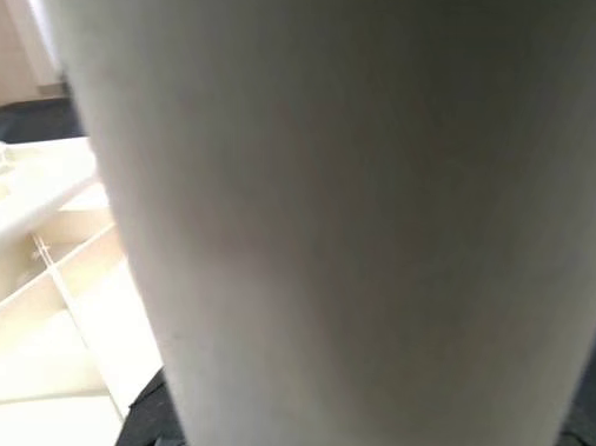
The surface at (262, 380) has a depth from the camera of 6 cm.
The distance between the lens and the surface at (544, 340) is 6 cm.
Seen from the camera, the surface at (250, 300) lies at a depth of 6 cm.
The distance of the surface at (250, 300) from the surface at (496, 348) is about 3 cm.
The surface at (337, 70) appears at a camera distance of 5 cm.
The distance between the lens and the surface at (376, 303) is 5 cm.
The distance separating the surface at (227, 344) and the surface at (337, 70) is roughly 4 cm.
